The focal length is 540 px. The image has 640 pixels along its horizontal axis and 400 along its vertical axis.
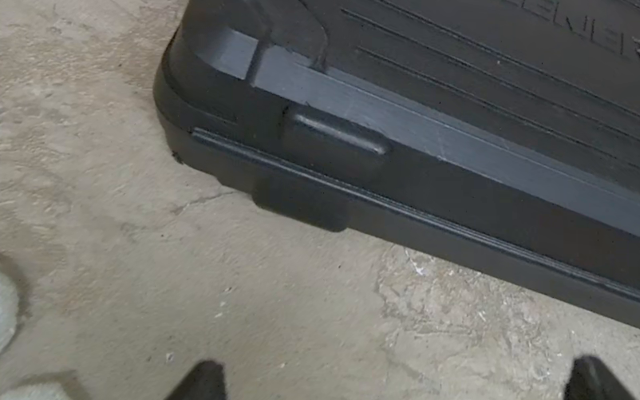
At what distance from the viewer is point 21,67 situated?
24.9 centimetres

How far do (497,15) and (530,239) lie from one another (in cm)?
10.3

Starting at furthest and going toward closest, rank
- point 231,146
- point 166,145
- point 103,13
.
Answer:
point 103,13 → point 166,145 → point 231,146

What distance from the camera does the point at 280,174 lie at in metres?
0.214

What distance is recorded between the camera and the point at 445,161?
0.650 ft

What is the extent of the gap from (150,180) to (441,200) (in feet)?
0.397

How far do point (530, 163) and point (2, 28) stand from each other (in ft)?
0.774

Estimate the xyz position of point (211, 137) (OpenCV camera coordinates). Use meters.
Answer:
(-0.039, -0.023, 0.207)

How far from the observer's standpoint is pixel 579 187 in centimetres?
20.7

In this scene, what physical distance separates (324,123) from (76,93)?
4.84 inches

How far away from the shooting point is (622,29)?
0.929 ft

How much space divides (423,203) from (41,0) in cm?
20.3

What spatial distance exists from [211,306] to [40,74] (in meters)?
0.122

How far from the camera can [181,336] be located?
21.7 centimetres

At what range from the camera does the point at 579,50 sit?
255 millimetres

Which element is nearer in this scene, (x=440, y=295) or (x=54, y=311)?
(x=54, y=311)

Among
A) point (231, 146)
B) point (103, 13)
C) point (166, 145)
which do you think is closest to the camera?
point (231, 146)

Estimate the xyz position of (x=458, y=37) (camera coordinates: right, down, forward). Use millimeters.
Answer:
(62, -68, 227)

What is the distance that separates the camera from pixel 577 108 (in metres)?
0.228

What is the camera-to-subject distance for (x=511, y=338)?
0.255 metres

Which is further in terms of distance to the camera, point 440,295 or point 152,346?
point 440,295

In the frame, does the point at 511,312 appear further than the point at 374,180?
Yes

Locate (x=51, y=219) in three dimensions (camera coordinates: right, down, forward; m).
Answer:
(-0.097, 0.004, 0.223)
